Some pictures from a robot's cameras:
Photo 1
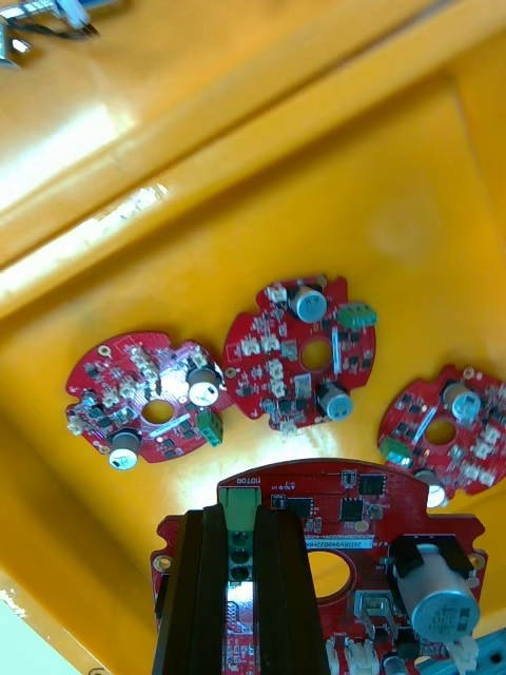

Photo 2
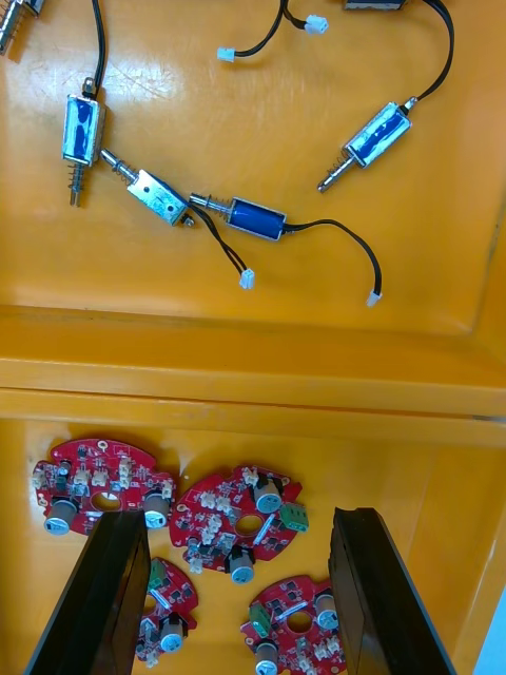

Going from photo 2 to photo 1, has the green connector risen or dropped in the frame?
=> risen
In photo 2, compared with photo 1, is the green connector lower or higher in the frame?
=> lower
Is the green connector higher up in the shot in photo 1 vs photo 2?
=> yes
